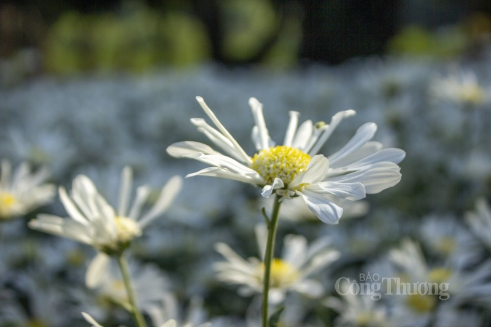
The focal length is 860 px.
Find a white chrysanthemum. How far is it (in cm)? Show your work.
Location: (297, 161)
Edges: (169, 146), (399, 174)
Apparent span = √((399 − 169)² + (174 − 146)²) = 232 px
Actual span ≈ 5.1 cm
Distance from the camera = focal length × actual span / apparent span = 860 × 5.1 / 232 = 18.9 cm
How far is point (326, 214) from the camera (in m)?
0.170
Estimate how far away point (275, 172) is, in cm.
19.2
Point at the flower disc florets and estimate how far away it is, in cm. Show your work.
Location: (280, 163)
Edges: (250, 166), (310, 161)
Apparent span = √((310 − 250)² + (166 − 161)²) = 60 px
Actual span ≈ 1.4 cm
Distance from the camera = focal length × actual span / apparent span = 860 × 1.4 / 60 = 20.1 cm
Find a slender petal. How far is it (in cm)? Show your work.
Location: (227, 175)
Edges: (186, 175), (263, 180)
Apparent span = √((263 − 186)² + (180 − 175)²) = 77 px
Actual span ≈ 1.6 cm
Distance from the camera = focal length × actual span / apparent span = 860 × 1.6 / 77 = 17.9 cm
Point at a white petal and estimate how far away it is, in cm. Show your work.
Location: (373, 159)
Edges: (331, 168), (405, 153)
Apparent span = √((405 − 331)² + (168 − 153)²) = 76 px
Actual span ≈ 1.6 cm
Distance from the camera = focal length × actual span / apparent span = 860 × 1.6 / 76 = 18.1 cm
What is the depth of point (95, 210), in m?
0.209
